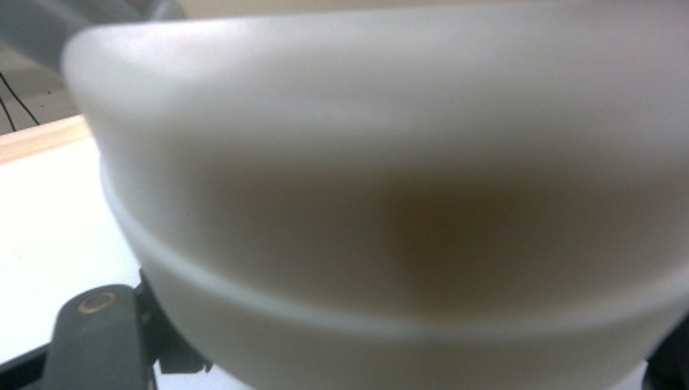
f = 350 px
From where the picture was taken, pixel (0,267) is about 15.5 cm away.
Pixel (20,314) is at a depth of 13.8 cm.
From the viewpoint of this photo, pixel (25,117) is 103.1 cm away.
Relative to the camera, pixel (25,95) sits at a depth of 101.6 cm.
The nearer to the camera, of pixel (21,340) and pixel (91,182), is pixel (21,340).
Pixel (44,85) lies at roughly 104.7 cm from the camera.
